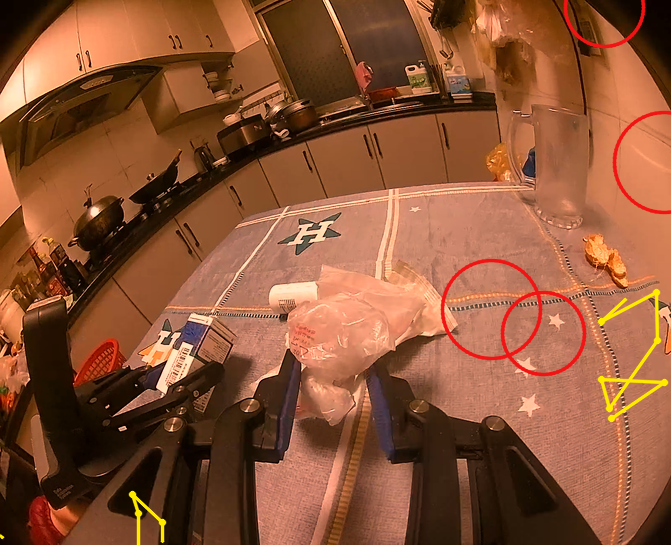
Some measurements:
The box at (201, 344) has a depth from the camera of 18.0 cm.
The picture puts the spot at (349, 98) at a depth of 151.3 cm.
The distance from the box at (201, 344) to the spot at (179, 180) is 177.3 cm.
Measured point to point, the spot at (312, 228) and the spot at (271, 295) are 18.3 cm apart.
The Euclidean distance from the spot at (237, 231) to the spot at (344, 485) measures 49.1 cm.
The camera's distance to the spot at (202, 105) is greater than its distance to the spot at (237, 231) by 72.5 cm.
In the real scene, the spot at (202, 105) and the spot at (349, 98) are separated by 104.5 cm, point to point.
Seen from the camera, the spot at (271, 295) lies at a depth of 24.9 cm.
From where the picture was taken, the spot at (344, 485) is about 12.5 cm away.
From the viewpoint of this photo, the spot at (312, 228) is 39.7 cm away.
